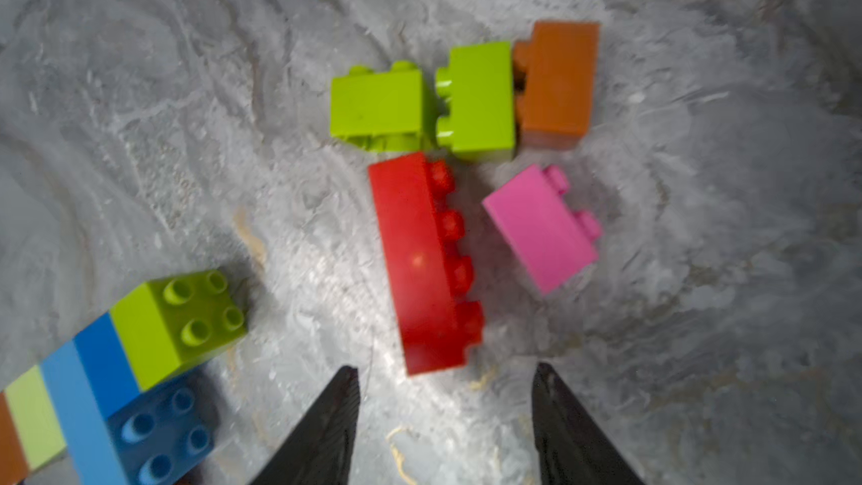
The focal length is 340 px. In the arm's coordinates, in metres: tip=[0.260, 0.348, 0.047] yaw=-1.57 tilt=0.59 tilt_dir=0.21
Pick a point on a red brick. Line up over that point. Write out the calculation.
Red brick: at (423, 263)
Going straight down, the gripper lands at: (452, 376)
Offset right in the picture ≈ -0.009 m
Offset up in the picture ≈ 0.031 m
Picture right, in the arm's axes = (cos(yaw), sin(yaw)) = (cos(-1.57), sin(-1.57)) = (0.001, -1.000)
Picture up, in the arm's axes = (-sin(yaw), cos(yaw)) = (1.000, 0.001)
Move = offset right × picture right + offset up × picture up = -0.009 × (0.001, -1.000) + 0.031 × (1.000, 0.001) = (0.031, 0.009) m
Target = tip + move = (0.260, 0.348) + (0.031, 0.009) = (0.291, 0.357) m
Distance to move = √(0.031² + 0.009²) = 0.032 m
Lined up before moving (within 0.02 m)? 0.032 ≥ 0.02, so no
